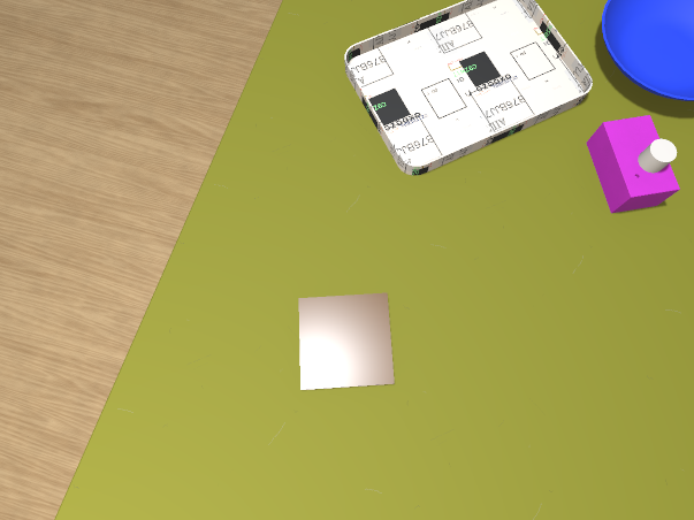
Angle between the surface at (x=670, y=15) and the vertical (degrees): 65 degrees
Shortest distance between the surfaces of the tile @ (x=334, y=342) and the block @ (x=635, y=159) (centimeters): 25.3 cm
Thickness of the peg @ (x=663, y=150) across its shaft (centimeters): 2.5 cm
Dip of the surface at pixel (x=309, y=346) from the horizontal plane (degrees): 0 degrees
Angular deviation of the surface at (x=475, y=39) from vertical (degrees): 90 degrees
